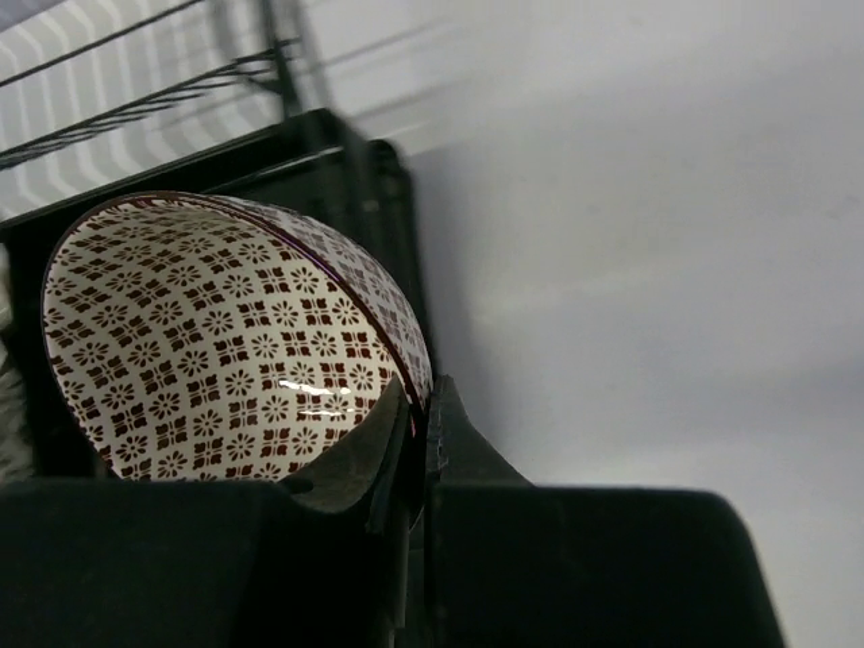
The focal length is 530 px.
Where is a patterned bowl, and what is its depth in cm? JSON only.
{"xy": [226, 336], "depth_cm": 17.6}
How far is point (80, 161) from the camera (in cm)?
48.6
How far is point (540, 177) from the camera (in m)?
0.37
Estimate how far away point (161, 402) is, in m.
0.17
